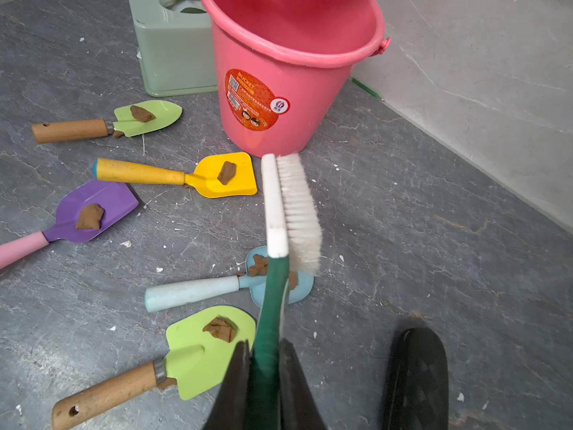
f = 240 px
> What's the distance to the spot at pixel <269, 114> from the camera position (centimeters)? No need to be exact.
about 29 centimeters
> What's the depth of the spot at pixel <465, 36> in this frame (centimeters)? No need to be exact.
about 42 centimeters
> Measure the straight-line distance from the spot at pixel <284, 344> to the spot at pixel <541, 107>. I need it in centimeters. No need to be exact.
about 58 centimeters
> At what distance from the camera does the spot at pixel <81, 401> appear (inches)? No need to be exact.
about 8 inches
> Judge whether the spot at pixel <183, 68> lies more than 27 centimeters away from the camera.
yes
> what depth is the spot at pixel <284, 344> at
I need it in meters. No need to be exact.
about 0.09 meters
